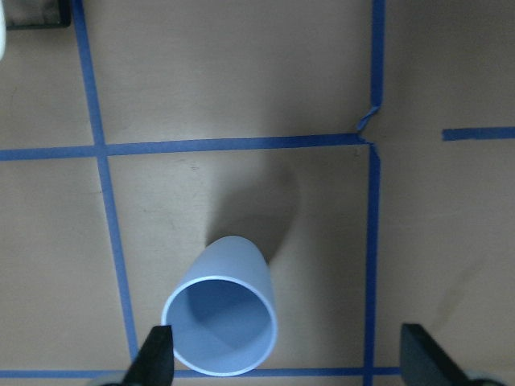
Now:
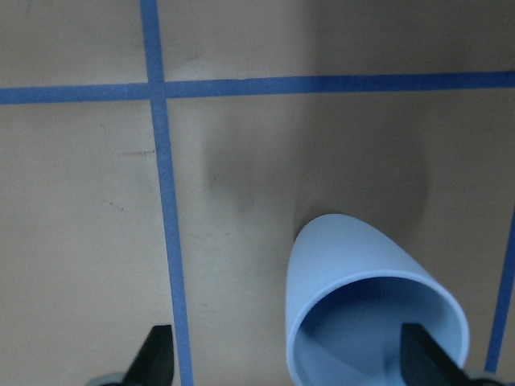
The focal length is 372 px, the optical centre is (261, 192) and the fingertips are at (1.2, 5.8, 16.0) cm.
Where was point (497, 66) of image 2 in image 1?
[339, 129]
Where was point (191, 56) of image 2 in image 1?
[121, 127]
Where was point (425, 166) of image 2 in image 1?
[298, 200]
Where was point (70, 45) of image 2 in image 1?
[40, 120]
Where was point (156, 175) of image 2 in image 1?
[103, 209]
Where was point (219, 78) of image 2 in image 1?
[142, 141]
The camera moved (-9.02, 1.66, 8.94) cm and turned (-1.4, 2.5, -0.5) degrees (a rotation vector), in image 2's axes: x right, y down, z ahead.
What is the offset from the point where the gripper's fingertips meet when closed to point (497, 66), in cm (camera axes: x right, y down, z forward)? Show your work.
Same point in image 1: (339, 129)
Lens distortion: small
Without the rotation = (339, 129) rotated by (1.4, -2.5, 0.5) degrees = (323, 121)
Disparity in x = 323 - 497 = -174 px
Pixels from centre = 323 - 261 = 62 px
Depth = (focal length * move right - pixels from centre * move ahead) / disparity = (372 * (-9.02) - 62 * 8.94) / (-174) = (-3355.44 - 554.28) / (-174) = -3909.72 / (-174) = 22.5 cm
Right of the camera = (x - centre x) * depth / focal length = (497 - 261) * 22.5 / 372 = 14.3 cm
Down from the camera = (y - centre y) * depth / focal length = (66 - 192) * 22.5 / 372 = -7.6 cm
From the fingertips = (right, down, depth) - fingertips = (14.3, -7.6, 22.5) - (1.2, 5.8, 16.0) = (13.1, -13.4, 6.5) cm
Between the fingers? no
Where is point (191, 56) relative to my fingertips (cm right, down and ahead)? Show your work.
Same point in image 1: (121, 127)
Lens distortion: small
Without the rotation = (121, 127) rotated by (1.4, -2.5, 0.5) degrees = (102, 115)
Disparity in x = 102 - 191 = -89 px
Pixels from centre = 102 - 261 = -159 px
Depth = (focal length * move right - pixels from centre * move ahead) / disparity = (372 * (-9.02) - (-159) * 8.94) / (-89) = (-3355.44 - (-1421.46)) / (-89) = -1933.98 / (-89) = 21.7 cm
Right of the camera = (x - centre x) * depth / focal length = (191 - 261) * 21.7 / 372 = -4.1 cm
Down from the camera = (y - centre y) * depth / focal length = (56 - 192) * 21.7 / 372 = -7.9 cm
From the fingertips = (right, down, depth) - fingertips = (-4.1, -7.9, 21.7) - (1.2, 5.8, 16.0) = (-5.3, -13.7, 5.7) cm
Between the fingers? no
